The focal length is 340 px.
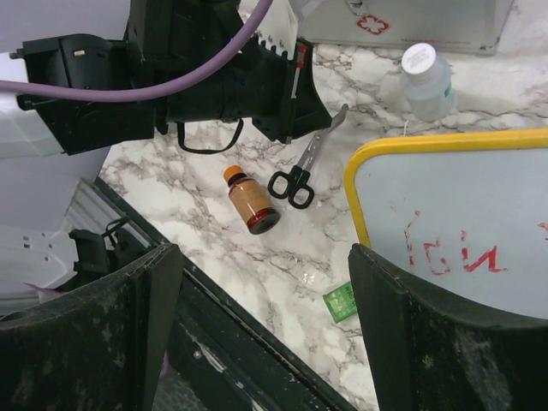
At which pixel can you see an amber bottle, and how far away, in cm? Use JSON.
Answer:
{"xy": [250, 203], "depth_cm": 43.2}

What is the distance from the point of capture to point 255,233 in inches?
17.60

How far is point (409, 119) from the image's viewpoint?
388mm

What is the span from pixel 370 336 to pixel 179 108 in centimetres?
23.6

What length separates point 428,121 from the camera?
1.231 feet

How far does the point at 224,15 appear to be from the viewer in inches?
9.02

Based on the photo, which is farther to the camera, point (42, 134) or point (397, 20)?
point (397, 20)

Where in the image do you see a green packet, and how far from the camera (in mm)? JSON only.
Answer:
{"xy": [342, 301], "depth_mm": 374}

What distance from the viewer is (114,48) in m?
0.259

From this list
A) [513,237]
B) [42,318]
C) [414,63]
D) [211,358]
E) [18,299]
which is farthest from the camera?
[18,299]

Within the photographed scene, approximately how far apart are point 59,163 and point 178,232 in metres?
0.338

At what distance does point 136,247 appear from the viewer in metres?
0.589

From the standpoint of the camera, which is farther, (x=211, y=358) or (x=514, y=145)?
(x=211, y=358)

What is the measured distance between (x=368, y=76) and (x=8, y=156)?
1.259 feet

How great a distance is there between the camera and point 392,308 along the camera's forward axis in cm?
9.2

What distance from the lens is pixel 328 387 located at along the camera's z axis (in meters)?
0.388

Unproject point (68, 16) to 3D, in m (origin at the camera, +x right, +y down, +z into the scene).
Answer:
(-0.365, -0.334, 0.580)

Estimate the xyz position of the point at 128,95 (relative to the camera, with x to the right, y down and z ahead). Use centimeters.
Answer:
(-10.4, -7.9, 23.3)

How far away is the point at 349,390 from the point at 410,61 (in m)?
0.346
